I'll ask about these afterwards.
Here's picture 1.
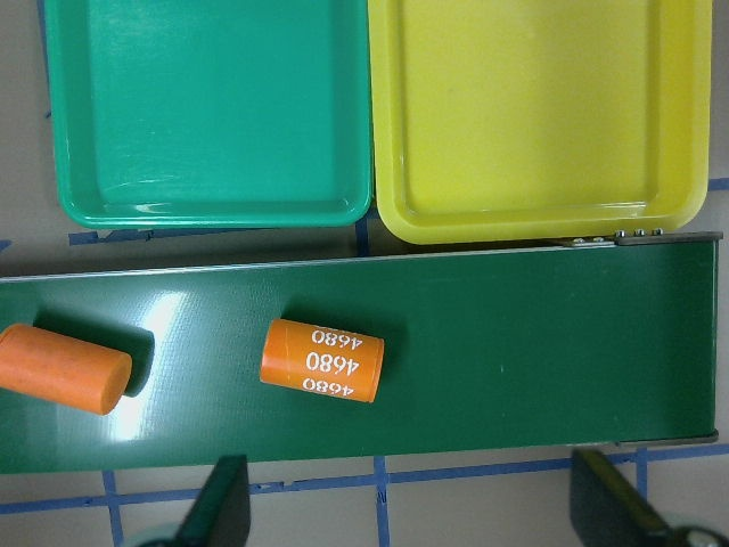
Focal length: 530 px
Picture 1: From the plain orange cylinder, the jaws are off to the right as seen in the photo.
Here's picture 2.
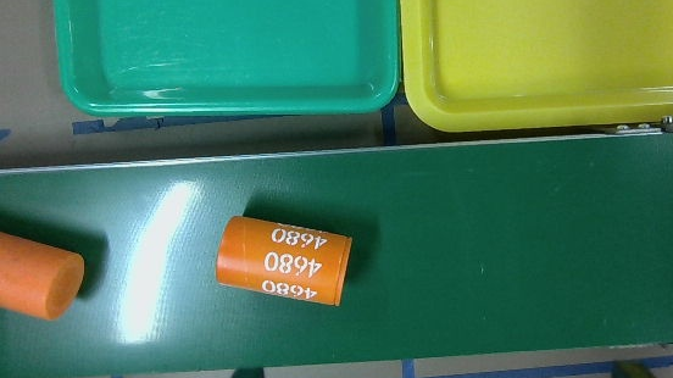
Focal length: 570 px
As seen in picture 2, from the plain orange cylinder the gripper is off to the right.
